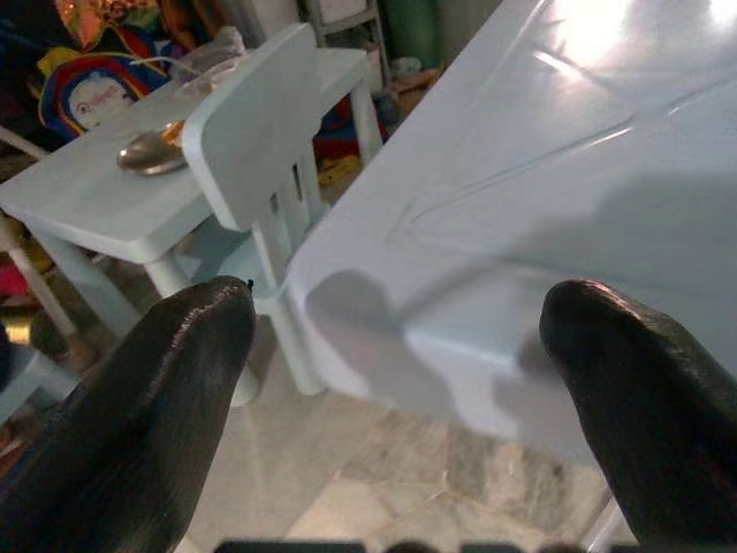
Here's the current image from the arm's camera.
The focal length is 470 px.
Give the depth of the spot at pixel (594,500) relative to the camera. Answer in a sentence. From the lens, the spot at pixel (594,500) is about 77.1 cm away.
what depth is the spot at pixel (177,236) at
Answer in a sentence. From the lens, the spot at pixel (177,236) is about 70.3 cm away.
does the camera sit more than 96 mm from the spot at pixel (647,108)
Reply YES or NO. YES.
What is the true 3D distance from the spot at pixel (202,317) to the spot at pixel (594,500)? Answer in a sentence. The estimated distance from the spot at pixel (594,500) to the spot at pixel (202,317) is 88.2 cm.
